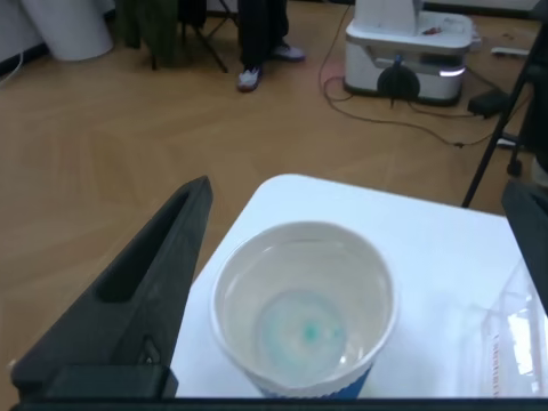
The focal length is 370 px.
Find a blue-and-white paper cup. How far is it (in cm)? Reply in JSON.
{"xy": [301, 316], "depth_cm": 14.9}
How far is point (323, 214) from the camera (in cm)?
30.1
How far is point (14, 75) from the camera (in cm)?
207.4
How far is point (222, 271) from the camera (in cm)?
15.4
